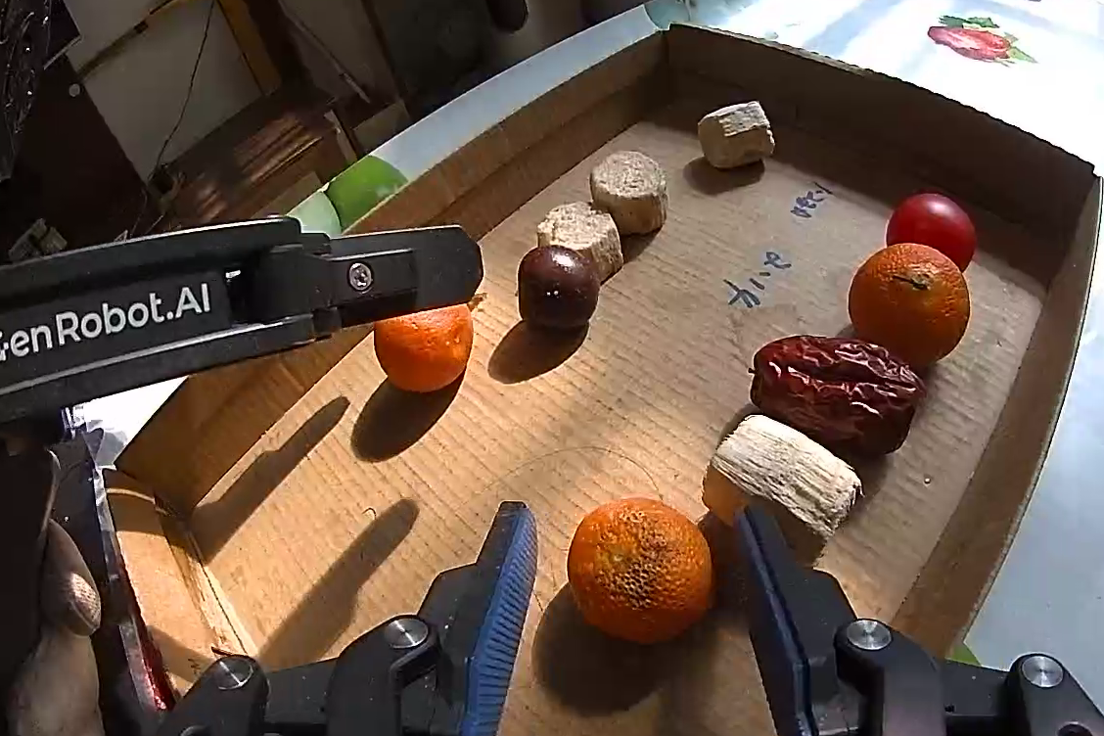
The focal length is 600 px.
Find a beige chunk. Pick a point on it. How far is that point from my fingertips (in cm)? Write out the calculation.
Where the fingertips would meet: pixel (634, 526), depth ≈ 12.9 cm
Beige chunk: pixel (625, 182), depth ≈ 20.1 cm
Ahead = object depth - fingertip depth = 20.1 - 12.9 = 7.2 cm
Right of the fingertips ≈ -0.3 cm
Down from the fingertips ≈ -9.8 cm
Straight-line distance = sqrt(ahead^2 + right^2 + down^2) = sqrt(7.2^2 + (-0.3)^2 + (-9.8)^2) = 12.2 cm
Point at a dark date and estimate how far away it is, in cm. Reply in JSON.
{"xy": [853, 394], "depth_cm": 13.6}
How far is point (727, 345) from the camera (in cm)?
17.8
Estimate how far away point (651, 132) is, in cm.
25.9
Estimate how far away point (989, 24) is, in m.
0.31
